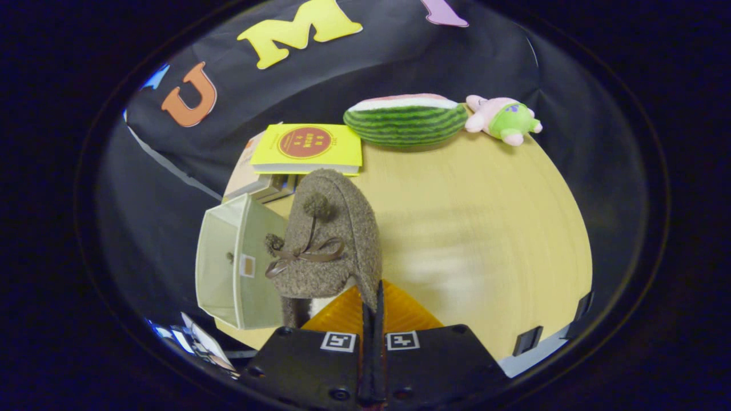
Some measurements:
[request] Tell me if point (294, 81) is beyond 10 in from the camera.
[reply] yes
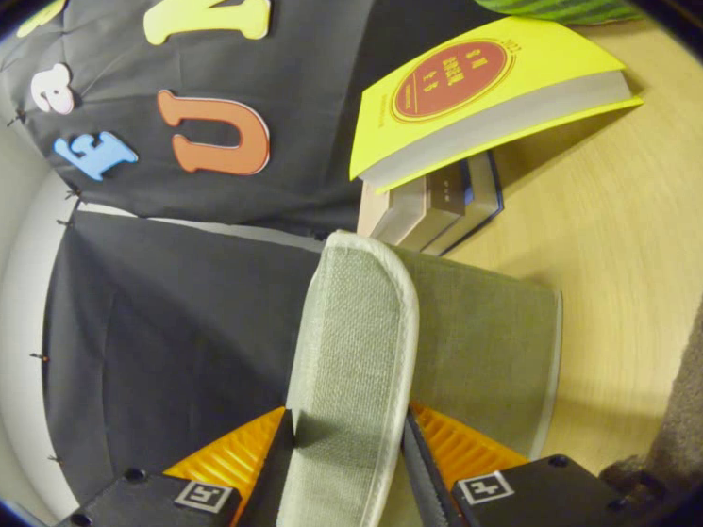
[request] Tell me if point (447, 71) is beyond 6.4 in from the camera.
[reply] yes
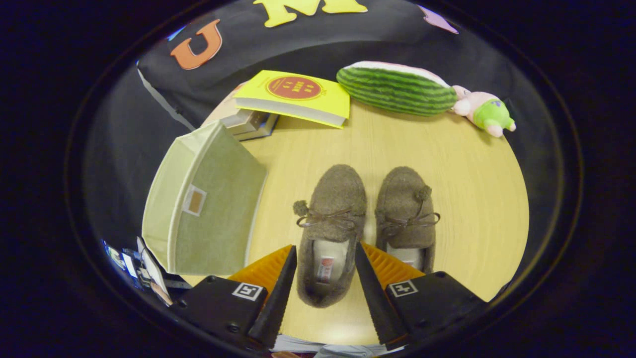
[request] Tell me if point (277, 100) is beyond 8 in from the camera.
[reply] yes
